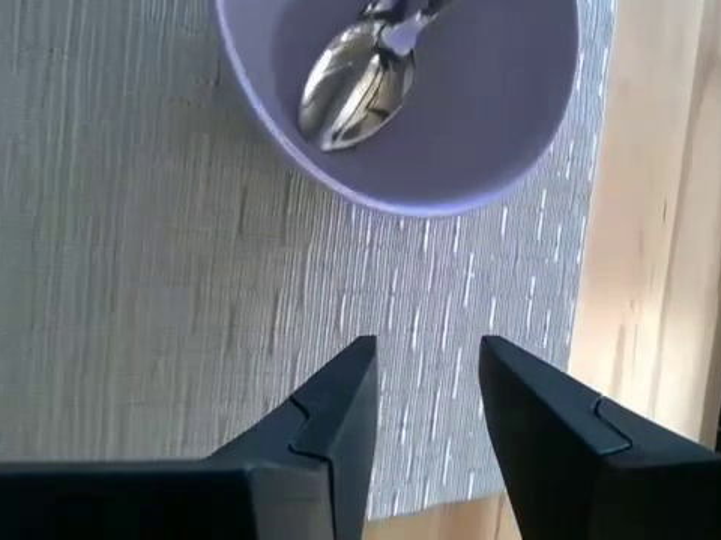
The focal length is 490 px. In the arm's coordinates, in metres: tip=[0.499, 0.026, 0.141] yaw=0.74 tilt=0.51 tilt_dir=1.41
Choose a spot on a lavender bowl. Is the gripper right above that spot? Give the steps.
Lavender bowl: at (458, 149)
Going straight down, the gripper lands at: (286, 296)
Error right in the image ≈ 0.068 m
Error up in the image ≈ 0.069 m
Image right, in the arm's axes = (cos(yaw), sin(yaw)) = (cos(0.74), sin(0.74)) = (0.738, 0.674)
Image up, in the arm's axes = (-sin(yaw), cos(yaw)) = (-0.674, 0.738)
Move = error right × image right + error up × image up = 0.068 × (0.738, 0.674) + 0.069 × (-0.674, 0.738) = (0.004, 0.097) m
Target = tip + move = (0.499, 0.026) + (0.004, 0.097) = (0.503, 0.123) m
Distance to move = √(0.004² + 0.097²) = 0.097 m
Lined up (within 0.02 m)? 0.097 ≥ 0.02, so no
